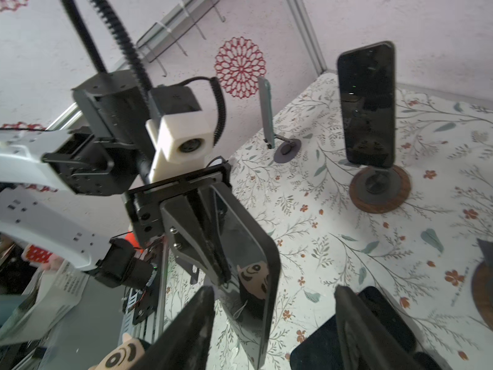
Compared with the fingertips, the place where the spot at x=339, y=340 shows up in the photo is lower.
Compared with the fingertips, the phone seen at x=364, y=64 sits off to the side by 111 mm right.
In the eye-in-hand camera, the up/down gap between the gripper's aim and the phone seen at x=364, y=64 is 91 mm up.
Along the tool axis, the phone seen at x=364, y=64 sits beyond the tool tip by 218 mm.
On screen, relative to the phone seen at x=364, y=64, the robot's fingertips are lower.
